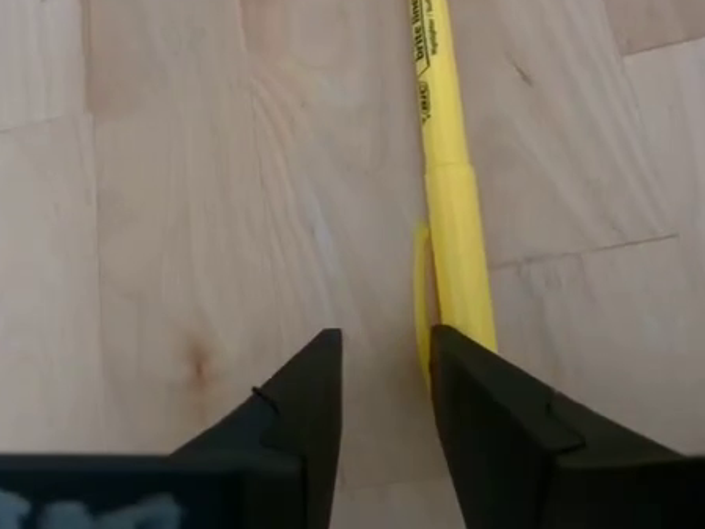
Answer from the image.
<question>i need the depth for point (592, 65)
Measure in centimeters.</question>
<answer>12.0</answer>
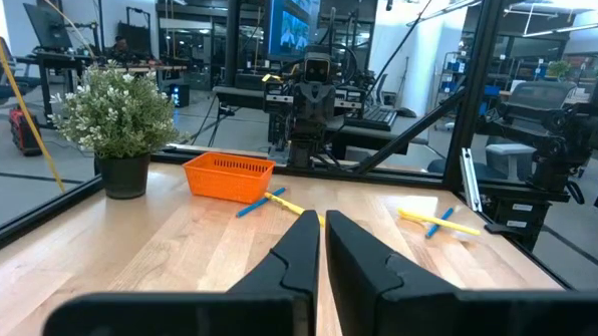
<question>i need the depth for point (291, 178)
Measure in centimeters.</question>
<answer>75.7</answer>
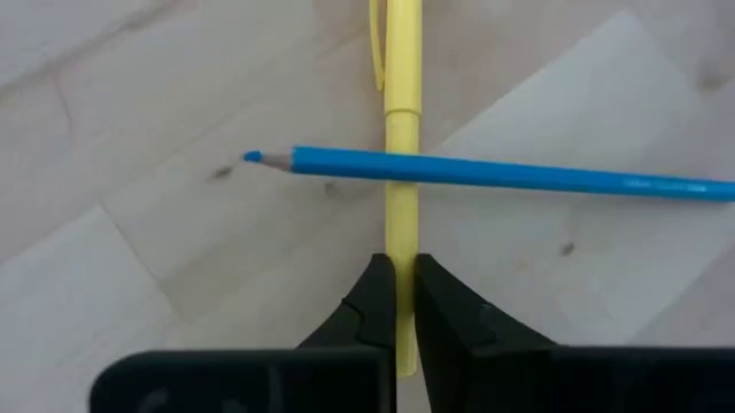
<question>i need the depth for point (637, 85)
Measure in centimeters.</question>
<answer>14.4</answer>
